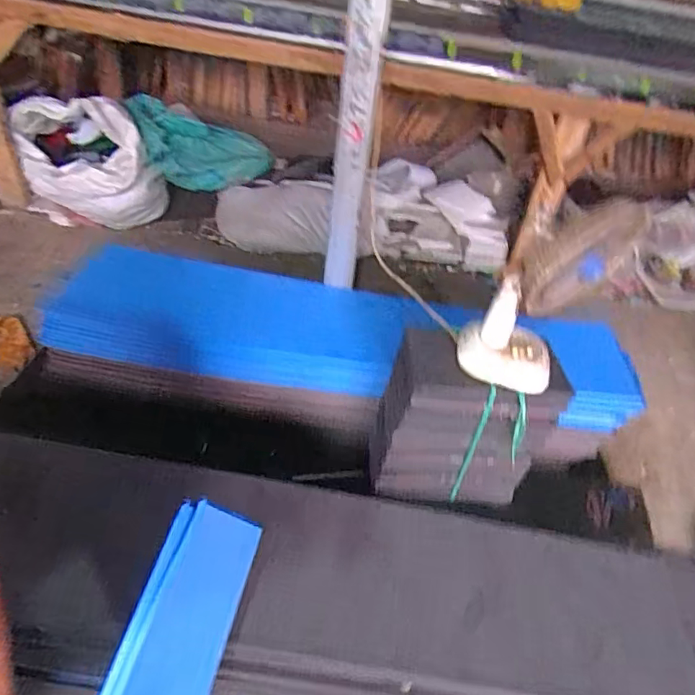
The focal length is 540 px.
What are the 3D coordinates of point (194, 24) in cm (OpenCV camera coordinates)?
(-39.5, -85.2, 145.1)

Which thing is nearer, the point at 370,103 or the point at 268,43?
the point at 370,103

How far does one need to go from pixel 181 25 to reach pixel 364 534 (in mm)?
1355

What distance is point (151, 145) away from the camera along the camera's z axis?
6.255 ft

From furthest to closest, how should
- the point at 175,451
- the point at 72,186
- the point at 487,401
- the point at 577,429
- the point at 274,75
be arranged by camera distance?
the point at 274,75, the point at 72,186, the point at 175,451, the point at 577,429, the point at 487,401

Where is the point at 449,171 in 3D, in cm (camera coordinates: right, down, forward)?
(46.0, -78.4, 237.4)

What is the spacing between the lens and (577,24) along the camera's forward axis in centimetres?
176.7

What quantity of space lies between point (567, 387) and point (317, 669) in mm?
606

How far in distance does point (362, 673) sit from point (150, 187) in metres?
1.642

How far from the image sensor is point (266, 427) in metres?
1.358

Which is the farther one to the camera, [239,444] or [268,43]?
[268,43]

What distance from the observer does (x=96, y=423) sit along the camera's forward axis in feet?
4.390

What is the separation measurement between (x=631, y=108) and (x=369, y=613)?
1497 millimetres

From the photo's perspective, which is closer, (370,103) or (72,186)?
(370,103)

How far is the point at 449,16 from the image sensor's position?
1972 millimetres

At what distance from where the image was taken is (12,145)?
1821 mm

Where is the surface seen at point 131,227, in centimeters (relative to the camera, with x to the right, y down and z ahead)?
(-74.9, -42.4, 196.6)

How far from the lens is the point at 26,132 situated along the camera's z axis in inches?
73.64

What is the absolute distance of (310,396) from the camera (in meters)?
1.309

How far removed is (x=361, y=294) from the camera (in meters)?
1.311

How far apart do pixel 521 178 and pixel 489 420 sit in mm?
1401

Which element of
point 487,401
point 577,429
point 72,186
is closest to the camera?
point 487,401

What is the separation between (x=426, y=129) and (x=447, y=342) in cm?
183.4
